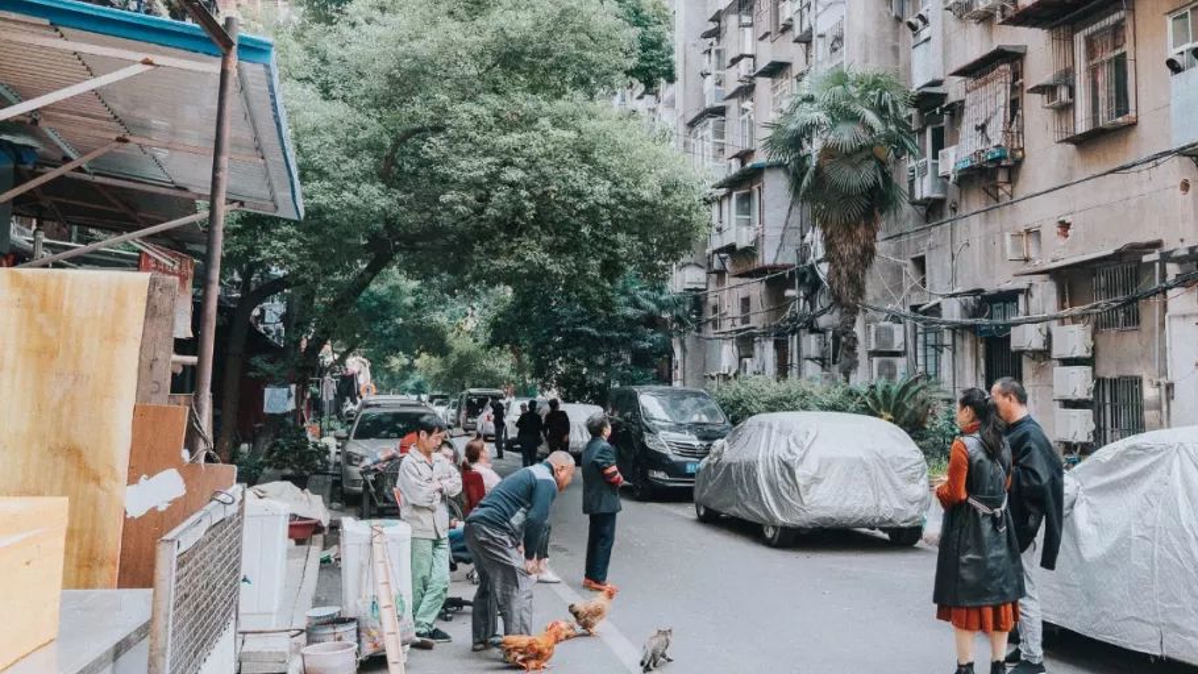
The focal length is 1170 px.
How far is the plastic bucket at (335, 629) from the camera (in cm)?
739.1
